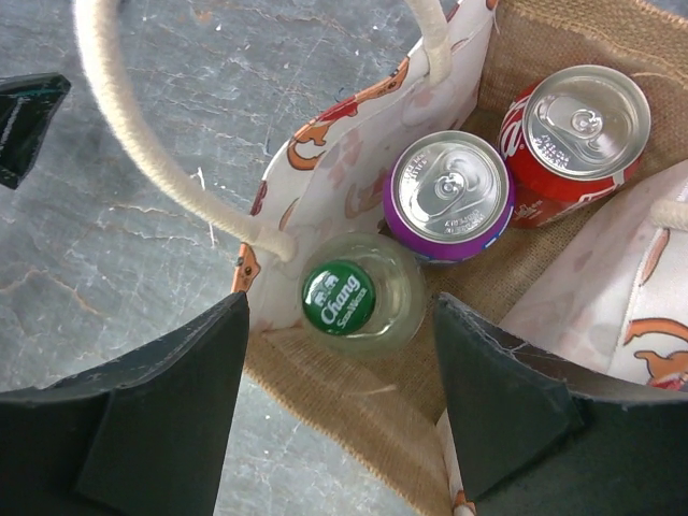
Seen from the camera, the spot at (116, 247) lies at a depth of 35 cm.
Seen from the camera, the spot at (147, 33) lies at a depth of 36 cm.
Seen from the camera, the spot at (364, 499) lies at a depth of 30 cm.
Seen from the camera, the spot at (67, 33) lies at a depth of 38 cm.
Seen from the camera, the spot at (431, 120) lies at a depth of 24 cm.
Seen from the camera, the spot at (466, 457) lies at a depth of 11 cm.
